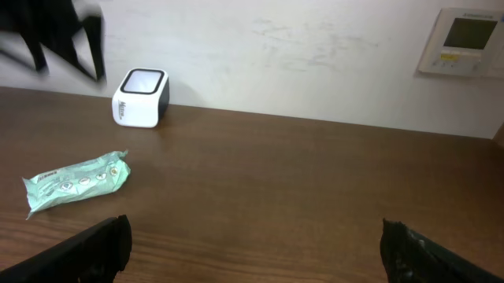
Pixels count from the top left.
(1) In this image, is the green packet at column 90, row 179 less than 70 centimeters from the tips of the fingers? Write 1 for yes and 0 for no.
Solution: 1
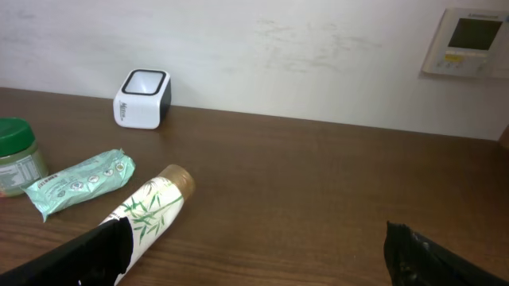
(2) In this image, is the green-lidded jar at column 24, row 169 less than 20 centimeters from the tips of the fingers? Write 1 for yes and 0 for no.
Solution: 0
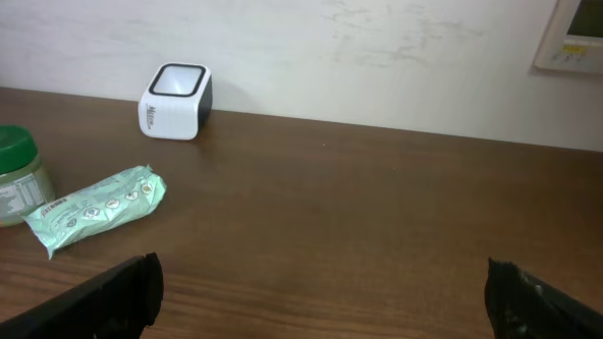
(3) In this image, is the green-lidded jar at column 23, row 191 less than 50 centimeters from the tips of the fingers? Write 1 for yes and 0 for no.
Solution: 1
